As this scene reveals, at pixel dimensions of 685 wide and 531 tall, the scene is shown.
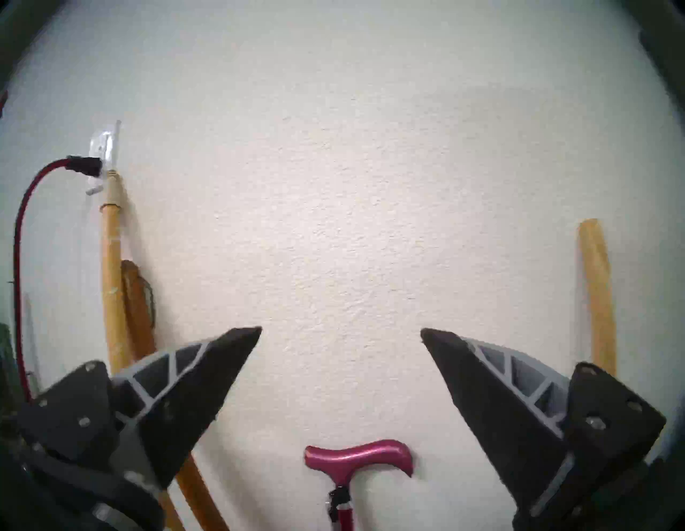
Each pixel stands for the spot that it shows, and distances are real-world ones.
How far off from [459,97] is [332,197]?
187 mm

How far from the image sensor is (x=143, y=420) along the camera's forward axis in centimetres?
5.3

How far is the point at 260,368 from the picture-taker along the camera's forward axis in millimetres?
294

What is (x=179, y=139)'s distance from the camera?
1.050ft

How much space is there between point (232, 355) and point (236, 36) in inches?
17.15

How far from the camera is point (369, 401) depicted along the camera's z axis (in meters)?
0.28

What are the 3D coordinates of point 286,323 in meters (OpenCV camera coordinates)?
(-0.061, 0.067, 0.292)

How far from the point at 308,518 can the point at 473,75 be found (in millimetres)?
585

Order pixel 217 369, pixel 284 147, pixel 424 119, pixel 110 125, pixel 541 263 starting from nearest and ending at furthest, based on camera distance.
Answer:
pixel 217 369 < pixel 541 263 < pixel 424 119 < pixel 284 147 < pixel 110 125

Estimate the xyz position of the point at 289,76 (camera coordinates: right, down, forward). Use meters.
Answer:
(-0.063, -0.234, 0.301)

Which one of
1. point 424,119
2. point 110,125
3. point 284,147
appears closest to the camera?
point 424,119

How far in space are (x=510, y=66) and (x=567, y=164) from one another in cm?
13.8

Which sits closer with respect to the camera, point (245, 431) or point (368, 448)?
point (368, 448)

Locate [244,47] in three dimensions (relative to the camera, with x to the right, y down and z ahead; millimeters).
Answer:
(-132, -299, 311)

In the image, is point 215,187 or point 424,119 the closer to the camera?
point 424,119

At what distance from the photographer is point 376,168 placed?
0.929ft

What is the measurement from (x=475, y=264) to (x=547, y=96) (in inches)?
9.04

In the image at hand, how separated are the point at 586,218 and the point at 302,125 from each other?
1.127 ft

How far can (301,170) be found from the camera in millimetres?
295

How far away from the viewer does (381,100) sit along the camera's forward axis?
285 millimetres

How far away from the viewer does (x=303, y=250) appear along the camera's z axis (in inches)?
11.48

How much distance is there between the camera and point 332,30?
29.5 centimetres

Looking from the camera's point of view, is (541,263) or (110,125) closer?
(541,263)
